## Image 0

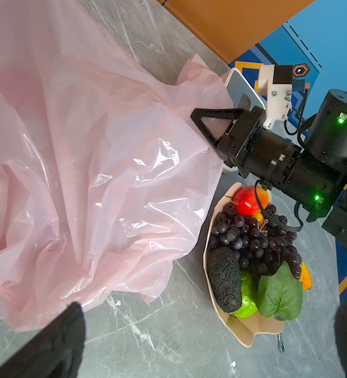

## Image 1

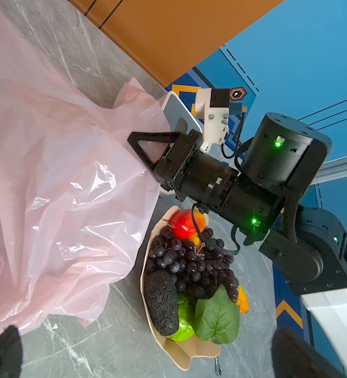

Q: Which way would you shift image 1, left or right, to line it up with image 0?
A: right
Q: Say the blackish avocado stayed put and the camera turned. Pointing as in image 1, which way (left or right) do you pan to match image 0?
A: left
